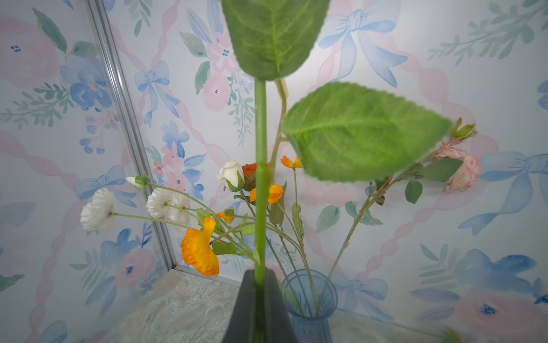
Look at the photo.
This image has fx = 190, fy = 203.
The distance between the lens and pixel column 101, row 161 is 590 mm.
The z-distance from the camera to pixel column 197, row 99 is 549 mm.
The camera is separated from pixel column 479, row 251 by 389 mm.
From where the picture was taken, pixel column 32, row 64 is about 453 mm away.
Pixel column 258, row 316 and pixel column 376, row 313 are 627 mm apart.
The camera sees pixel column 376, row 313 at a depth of 514 mm.
